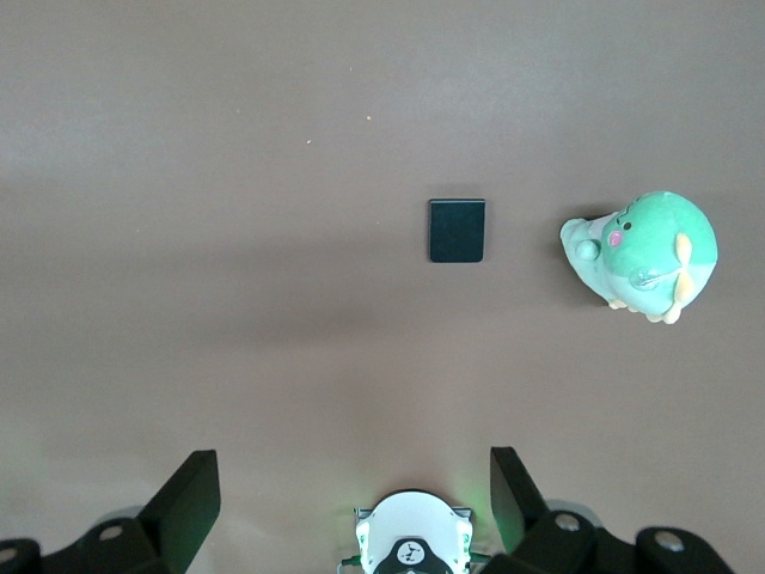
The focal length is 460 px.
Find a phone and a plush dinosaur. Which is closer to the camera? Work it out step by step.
Phone: at (457, 231), depth ≈ 60.8 cm
Plush dinosaur: at (646, 254), depth ≈ 44.3 cm
Depths: 44.3 < 60.8
Closer to the camera: plush dinosaur
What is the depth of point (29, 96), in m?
0.60
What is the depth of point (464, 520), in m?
0.74
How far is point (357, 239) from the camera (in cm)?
63.0
